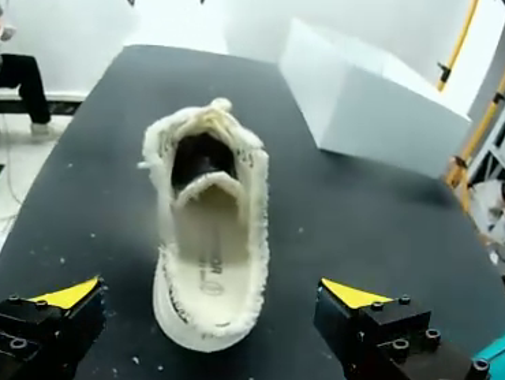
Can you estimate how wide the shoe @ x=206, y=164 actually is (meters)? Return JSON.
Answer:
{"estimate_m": 0.072}
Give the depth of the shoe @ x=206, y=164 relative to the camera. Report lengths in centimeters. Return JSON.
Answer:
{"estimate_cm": 22.9}
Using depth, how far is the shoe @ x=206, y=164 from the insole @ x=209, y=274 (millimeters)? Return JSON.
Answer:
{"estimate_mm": 85}
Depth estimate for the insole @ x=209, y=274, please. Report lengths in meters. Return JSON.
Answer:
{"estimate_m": 0.212}
